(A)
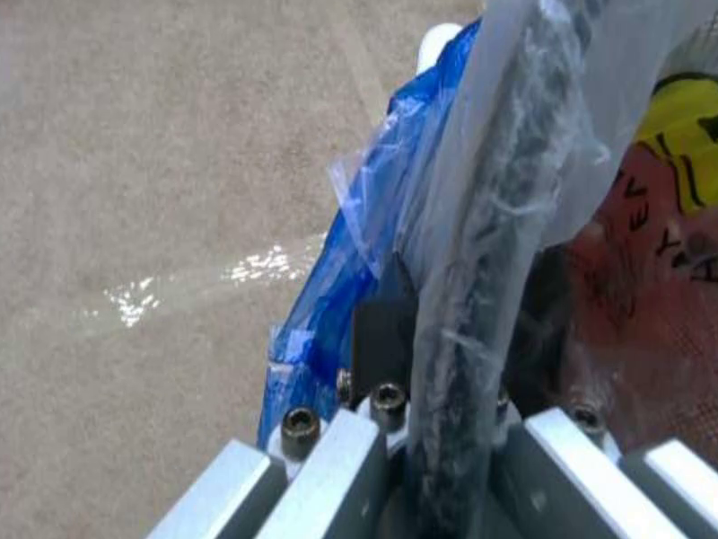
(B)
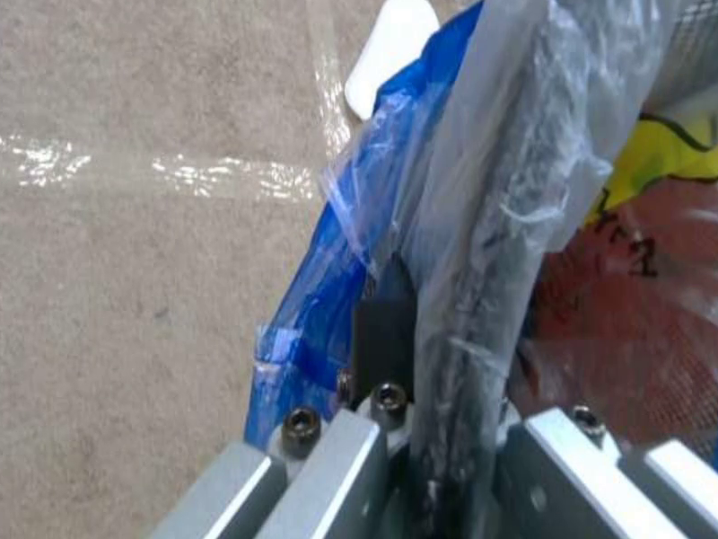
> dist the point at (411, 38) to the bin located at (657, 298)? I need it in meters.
That's roughly 0.65 metres.
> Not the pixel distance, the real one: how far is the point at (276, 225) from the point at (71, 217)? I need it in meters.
Approximately 0.21 metres.
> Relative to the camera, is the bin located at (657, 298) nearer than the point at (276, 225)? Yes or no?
Yes.
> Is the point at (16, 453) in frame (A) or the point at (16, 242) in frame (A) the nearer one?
The nearer one is the point at (16, 453) in frame (A).
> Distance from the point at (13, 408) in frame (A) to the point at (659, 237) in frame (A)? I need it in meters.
0.53 metres or so.
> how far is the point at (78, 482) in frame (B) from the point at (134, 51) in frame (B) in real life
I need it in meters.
approx 0.37 metres
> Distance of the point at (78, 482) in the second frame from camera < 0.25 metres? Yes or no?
No.
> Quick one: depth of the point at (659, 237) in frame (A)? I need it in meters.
Roughly 0.18 metres from the viewpoint.
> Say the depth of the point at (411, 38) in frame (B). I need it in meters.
Its depth is about 0.75 metres.
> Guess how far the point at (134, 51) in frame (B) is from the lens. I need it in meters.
It's 0.54 metres away.
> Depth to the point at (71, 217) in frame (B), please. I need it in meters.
About 0.45 metres.
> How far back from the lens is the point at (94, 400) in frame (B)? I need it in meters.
The depth is 0.41 metres.
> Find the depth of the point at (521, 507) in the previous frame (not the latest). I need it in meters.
About 0.09 metres.
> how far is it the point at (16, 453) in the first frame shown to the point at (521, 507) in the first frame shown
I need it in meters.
Straight line: 0.48 metres.
